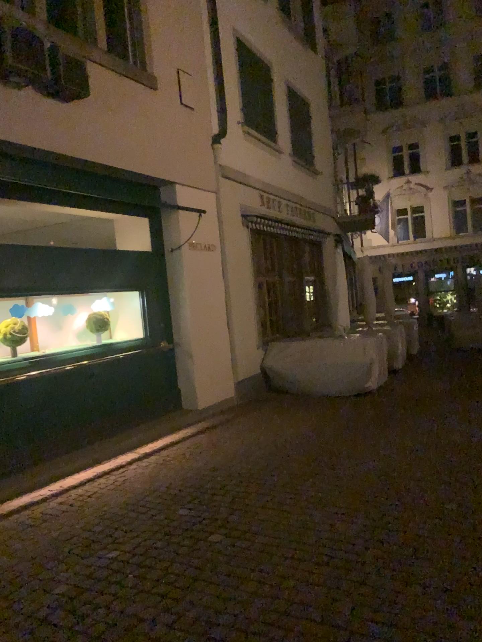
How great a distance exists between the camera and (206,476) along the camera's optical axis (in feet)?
15.9

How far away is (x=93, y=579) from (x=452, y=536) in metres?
2.27

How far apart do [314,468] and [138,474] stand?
1626 mm

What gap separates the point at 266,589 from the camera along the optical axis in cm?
294

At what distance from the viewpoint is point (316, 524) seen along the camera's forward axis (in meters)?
3.74

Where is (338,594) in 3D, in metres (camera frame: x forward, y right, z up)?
(2.86, 0.53, -1.49)

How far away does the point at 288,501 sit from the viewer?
4180mm

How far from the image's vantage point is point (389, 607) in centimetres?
273

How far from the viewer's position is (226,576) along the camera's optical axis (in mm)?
3088

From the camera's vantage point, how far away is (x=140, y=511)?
4.12 m

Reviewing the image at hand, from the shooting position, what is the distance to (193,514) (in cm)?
402

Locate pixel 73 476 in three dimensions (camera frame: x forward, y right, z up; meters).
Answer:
(4.91, -1.53, -1.49)

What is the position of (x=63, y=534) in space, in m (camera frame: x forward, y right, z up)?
(3.79, -1.25, -1.56)

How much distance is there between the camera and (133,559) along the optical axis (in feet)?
11.1
